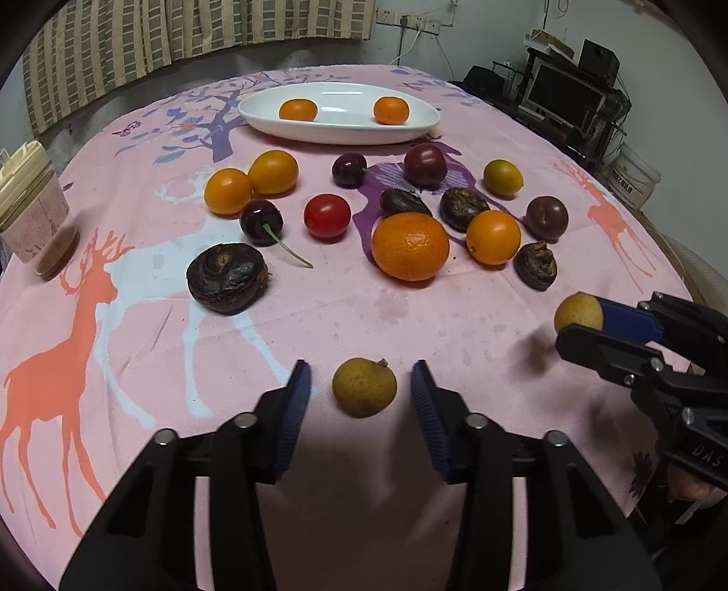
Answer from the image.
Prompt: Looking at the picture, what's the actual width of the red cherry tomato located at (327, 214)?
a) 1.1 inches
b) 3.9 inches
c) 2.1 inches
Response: a

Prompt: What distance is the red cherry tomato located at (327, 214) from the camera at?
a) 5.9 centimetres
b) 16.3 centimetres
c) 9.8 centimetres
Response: b

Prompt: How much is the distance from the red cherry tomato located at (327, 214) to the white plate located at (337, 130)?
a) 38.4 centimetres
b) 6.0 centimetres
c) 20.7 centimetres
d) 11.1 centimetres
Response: d

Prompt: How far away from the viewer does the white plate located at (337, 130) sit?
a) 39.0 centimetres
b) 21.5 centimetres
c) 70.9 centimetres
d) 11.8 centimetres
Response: b

